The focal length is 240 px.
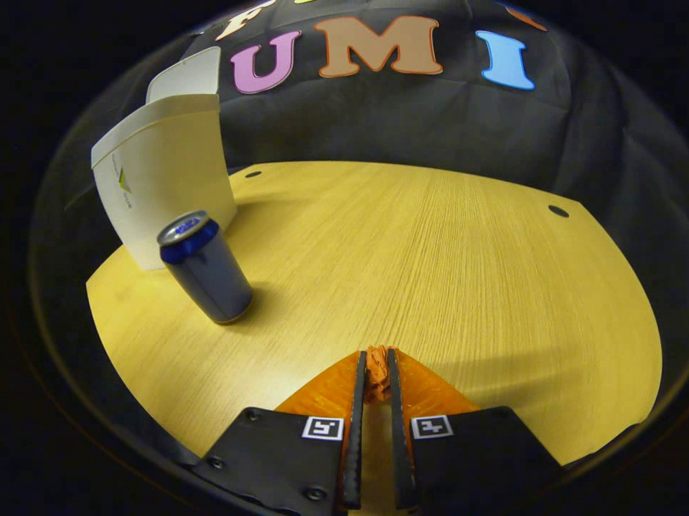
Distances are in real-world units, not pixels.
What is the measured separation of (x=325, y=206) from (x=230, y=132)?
0.693 metres

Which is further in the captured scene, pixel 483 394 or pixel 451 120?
pixel 451 120

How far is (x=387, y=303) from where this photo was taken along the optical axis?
0.204 m

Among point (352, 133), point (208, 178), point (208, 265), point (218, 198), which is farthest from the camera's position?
point (352, 133)

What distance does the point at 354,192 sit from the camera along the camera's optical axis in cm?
43.1

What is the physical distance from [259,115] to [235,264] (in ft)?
2.575

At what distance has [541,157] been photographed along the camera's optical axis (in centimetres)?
44.0

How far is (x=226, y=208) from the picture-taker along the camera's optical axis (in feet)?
1.189

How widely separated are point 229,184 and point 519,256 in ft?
1.518

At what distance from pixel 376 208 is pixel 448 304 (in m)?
0.223

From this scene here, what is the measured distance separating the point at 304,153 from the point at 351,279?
67.8cm

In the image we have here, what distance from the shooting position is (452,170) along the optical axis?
604mm

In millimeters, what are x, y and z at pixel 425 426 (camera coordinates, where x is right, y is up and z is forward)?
(25, -61, 54)

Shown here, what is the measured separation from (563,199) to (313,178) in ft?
2.135

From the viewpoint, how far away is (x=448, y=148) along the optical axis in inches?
22.11

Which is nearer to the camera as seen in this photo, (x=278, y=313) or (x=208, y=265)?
(x=208, y=265)

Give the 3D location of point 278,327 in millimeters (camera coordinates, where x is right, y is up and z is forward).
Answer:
(-58, -67, 193)

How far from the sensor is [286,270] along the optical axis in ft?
0.845

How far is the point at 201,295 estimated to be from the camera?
0.170m

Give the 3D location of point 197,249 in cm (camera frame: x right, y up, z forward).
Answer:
(-10.9, 1.0, 14.9)

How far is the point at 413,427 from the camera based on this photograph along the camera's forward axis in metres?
0.055

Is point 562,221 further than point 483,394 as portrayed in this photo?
Yes

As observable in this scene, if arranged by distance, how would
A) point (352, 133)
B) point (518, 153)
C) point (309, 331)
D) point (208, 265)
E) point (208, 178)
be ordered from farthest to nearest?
point (352, 133) → point (518, 153) → point (208, 178) → point (309, 331) → point (208, 265)
